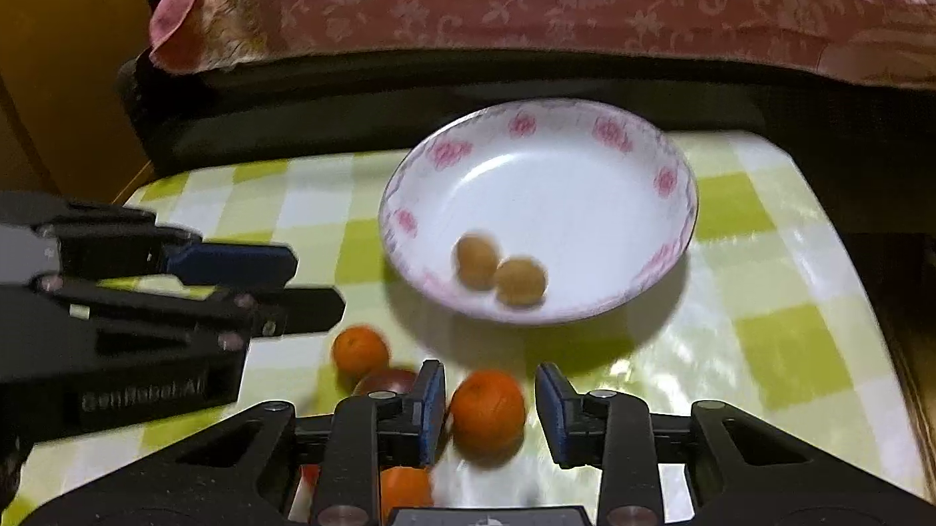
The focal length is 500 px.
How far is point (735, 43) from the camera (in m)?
0.298
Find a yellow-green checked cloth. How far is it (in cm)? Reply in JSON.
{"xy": [763, 320], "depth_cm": 23.4}
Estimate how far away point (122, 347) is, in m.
0.093
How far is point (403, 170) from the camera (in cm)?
30.6
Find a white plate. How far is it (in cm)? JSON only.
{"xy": [575, 185], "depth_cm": 31.2}
